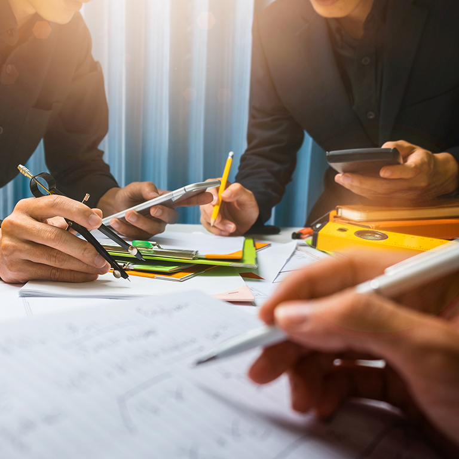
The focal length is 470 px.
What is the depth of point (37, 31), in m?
1.03
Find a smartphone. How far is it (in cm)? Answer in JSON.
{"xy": [167, 199], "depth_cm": 62.0}
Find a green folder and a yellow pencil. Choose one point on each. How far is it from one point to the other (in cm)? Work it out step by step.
Green folder: pixel (236, 263), depth ≈ 56.7 cm
Yellow pencil: pixel (222, 187), depth ≈ 77.0 cm
Offset across the image ≈ 11.1 cm
Depth offset = 77.0 - 56.7 = 20.3 cm
Total distance = √(offset across the image² + depth offset²) = √(11.1² + 20.3²) = 23.1 cm
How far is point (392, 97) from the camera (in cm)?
97.5
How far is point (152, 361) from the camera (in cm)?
37.9
